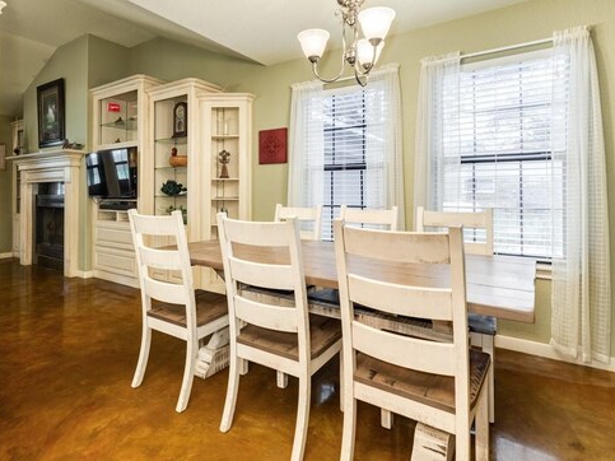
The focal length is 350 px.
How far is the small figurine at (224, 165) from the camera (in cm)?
398.8
